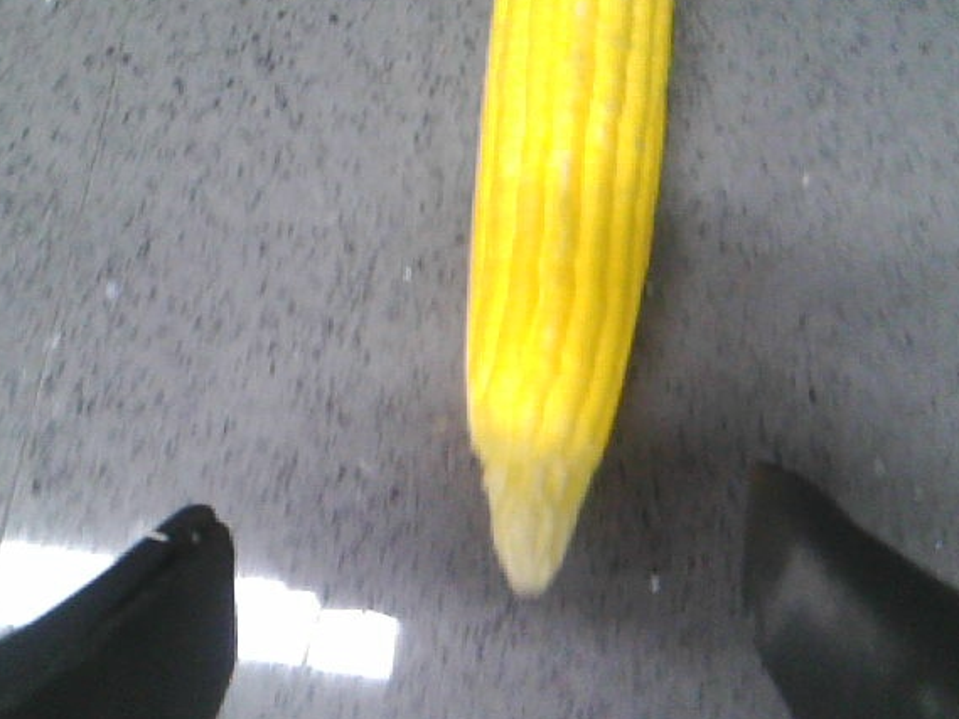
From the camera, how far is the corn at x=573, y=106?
The depth of the corn is 20.7cm.
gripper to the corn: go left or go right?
With the gripper as reference, the corn sits to the right.
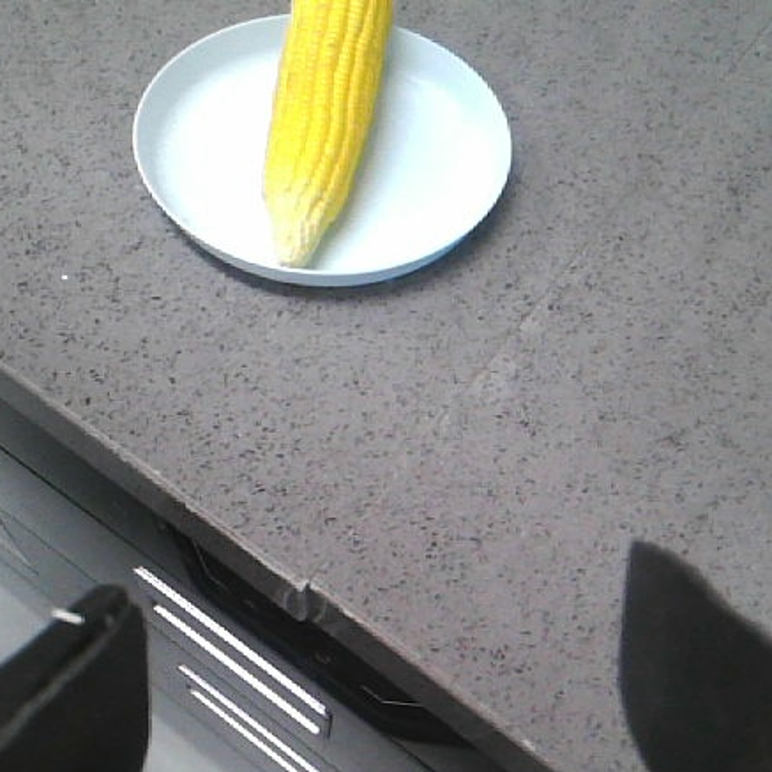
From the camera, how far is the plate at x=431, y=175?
The depth of the plate is 44.0cm.
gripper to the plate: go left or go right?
With the gripper as reference, the plate sits to the right.
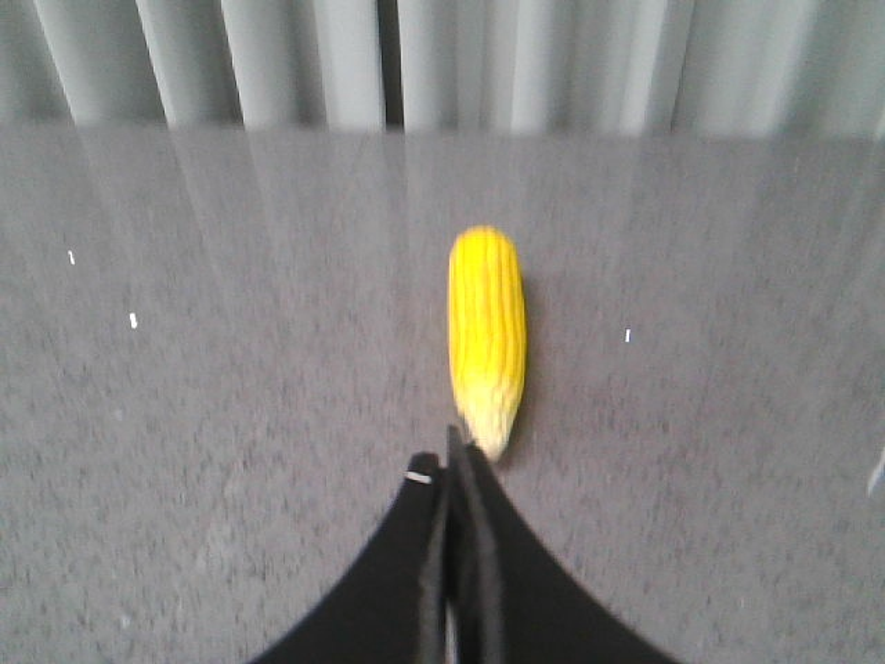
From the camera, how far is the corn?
The depth of the corn is 40.4cm.
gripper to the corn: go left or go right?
With the gripper as reference, the corn sits to the right.
